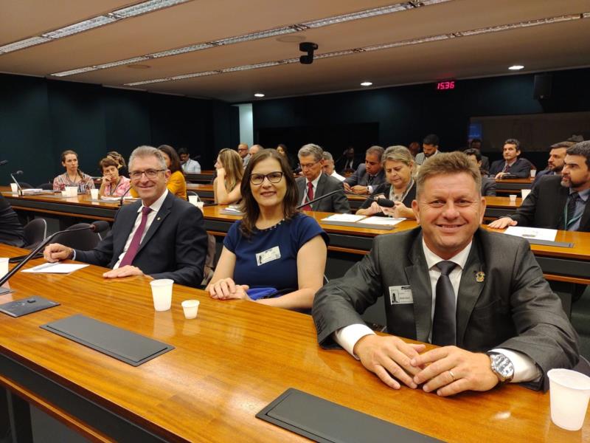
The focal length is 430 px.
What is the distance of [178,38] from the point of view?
19.1 ft

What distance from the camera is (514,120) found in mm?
9195

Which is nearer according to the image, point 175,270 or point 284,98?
point 175,270

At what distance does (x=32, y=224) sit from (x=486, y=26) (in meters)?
5.52

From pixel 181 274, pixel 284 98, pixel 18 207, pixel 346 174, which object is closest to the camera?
pixel 181 274

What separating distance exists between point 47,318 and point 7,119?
8.93 meters

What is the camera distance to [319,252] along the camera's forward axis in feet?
6.31

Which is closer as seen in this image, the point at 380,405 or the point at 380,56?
the point at 380,405

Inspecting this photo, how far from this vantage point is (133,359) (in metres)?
1.15

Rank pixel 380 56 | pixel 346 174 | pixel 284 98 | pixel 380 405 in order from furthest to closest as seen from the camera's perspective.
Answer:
pixel 284 98 → pixel 346 174 → pixel 380 56 → pixel 380 405

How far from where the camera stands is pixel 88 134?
9938 mm

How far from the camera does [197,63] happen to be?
24.8 ft

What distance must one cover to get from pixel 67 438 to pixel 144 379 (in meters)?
0.74

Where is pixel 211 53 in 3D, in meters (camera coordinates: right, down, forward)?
(-1.31, -2.64, 6.77)

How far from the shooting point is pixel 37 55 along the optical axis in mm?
6930

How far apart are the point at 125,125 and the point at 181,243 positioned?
9.59 m

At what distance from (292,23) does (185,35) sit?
1504 mm

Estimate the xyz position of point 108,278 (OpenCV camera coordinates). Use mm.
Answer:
(-840, 257, 1938)

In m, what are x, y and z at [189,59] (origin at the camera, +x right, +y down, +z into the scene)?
(-1.76, -2.72, 7.24)

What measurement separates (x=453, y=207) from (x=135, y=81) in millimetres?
9788

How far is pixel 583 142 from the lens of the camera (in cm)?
322

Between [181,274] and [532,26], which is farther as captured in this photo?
[532,26]

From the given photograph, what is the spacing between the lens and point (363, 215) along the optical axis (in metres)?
3.66
